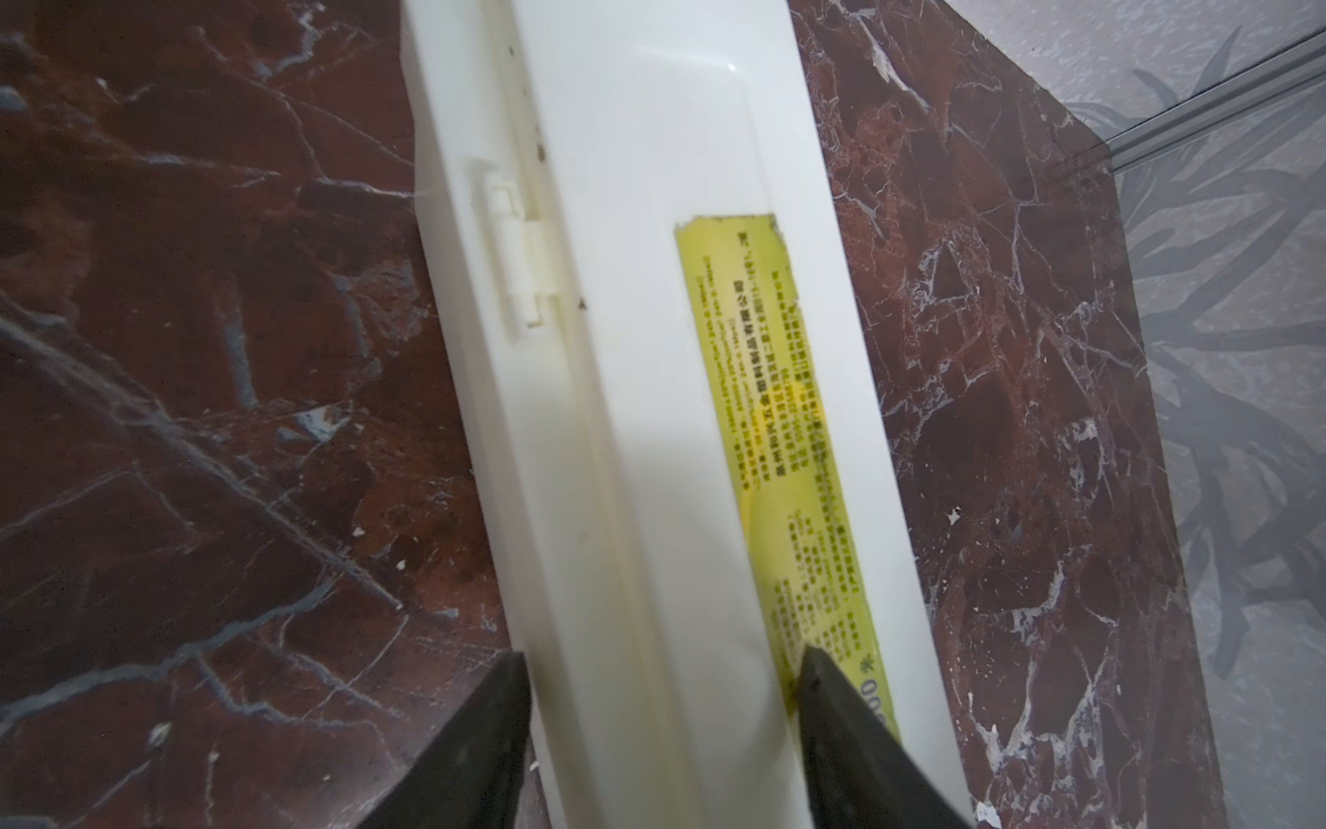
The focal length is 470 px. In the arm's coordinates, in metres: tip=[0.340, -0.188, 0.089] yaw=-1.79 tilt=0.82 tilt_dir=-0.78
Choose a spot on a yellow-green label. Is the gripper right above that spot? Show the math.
Yellow-green label: pixel (734, 254)
Going straight down, the gripper lands at: (661, 675)
Offset right in the picture ≈ 0.009 m
Offset up in the picture ≈ 0.082 m
Picture right, in the arm's axes = (cos(yaw), sin(yaw)) = (cos(-1.79), sin(-1.79)) = (-0.217, -0.976)
Picture up, in the arm's axes = (-sin(yaw), cos(yaw)) = (0.976, -0.217)
Move = offset right × picture right + offset up × picture up = 0.009 × (-0.217, -0.976) + 0.082 × (0.976, -0.217) = (0.078, -0.027) m
Target = tip + move = (0.340, -0.188) + (0.078, -0.027) = (0.418, -0.215) m
Distance to move = √(0.078² + (-0.027)²) = 0.083 m
Lined up (within 0.02 m)? 0.083 ≥ 0.02, so no
